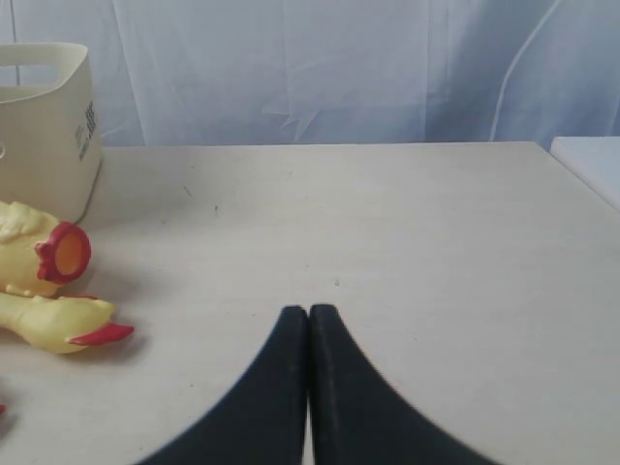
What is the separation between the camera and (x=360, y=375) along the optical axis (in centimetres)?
8.3

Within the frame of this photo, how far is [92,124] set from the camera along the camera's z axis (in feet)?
1.99

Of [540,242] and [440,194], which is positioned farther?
[440,194]

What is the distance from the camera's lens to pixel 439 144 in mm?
670

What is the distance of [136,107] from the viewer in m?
0.78

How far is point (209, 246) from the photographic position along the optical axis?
467mm

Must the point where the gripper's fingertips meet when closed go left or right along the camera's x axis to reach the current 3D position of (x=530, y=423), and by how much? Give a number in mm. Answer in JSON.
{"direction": "right", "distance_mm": 140}

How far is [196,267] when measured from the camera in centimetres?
43.8

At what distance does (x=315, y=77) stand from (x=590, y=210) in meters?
0.43

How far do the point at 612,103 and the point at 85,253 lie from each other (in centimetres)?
81.7

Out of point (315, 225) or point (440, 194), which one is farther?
point (440, 194)

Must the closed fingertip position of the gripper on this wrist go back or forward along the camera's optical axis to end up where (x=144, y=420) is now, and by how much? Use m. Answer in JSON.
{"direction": "forward", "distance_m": 0.187}

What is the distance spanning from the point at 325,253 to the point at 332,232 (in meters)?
0.04

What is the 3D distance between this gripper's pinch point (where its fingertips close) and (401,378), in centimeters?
23.9

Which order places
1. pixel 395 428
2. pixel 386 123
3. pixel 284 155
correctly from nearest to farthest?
pixel 395 428 < pixel 284 155 < pixel 386 123

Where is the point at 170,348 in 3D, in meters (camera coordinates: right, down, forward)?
(-0.102, 0.101, 0.357)

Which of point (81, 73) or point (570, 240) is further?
point (81, 73)

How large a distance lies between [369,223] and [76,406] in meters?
0.31

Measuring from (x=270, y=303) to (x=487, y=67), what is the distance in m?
0.56

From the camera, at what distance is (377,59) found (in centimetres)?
74.2

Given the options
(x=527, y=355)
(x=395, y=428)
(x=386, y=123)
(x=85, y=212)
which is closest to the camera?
(x=395, y=428)

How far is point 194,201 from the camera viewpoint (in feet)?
1.78

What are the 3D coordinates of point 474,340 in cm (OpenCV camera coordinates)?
(12.6, 9.7, 36.5)

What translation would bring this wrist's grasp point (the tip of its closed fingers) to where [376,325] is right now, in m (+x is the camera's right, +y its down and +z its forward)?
(0.052, 0.055, 0.257)

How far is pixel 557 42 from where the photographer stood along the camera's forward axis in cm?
74.2

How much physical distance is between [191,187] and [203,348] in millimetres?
256

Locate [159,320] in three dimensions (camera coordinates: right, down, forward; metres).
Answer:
(-0.118, 0.085, 0.381)
